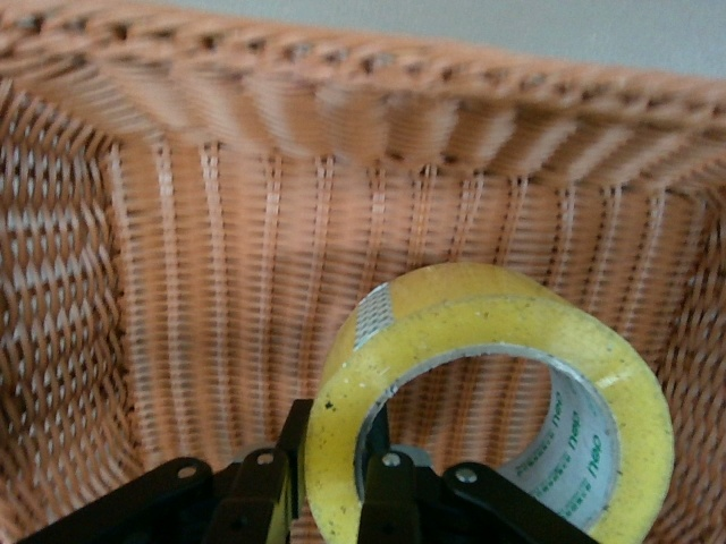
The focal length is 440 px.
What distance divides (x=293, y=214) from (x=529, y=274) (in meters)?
0.113

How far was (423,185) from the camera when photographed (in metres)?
0.192

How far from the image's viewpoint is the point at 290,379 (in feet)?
0.719

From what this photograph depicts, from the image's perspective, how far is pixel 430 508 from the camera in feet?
0.352

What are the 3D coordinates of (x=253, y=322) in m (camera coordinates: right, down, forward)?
(-0.054, 0.022, 0.209)

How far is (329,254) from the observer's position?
201 millimetres

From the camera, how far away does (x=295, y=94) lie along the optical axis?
5.49 inches

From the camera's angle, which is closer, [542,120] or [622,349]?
[622,349]

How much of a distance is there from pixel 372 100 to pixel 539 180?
9.1cm

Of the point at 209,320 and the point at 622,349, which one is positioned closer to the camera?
the point at 622,349

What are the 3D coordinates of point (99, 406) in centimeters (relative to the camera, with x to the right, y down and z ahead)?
(-12.7, 6.1, 20.7)

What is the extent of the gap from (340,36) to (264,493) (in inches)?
4.76

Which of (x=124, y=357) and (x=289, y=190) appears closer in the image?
(x=289, y=190)

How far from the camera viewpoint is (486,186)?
0.635 feet

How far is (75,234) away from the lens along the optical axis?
0.182 m

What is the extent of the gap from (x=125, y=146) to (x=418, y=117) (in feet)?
0.404

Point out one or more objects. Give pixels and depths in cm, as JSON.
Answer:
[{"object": "tape", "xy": [488, 306], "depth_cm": 12.0}]

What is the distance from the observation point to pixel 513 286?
0.428 ft
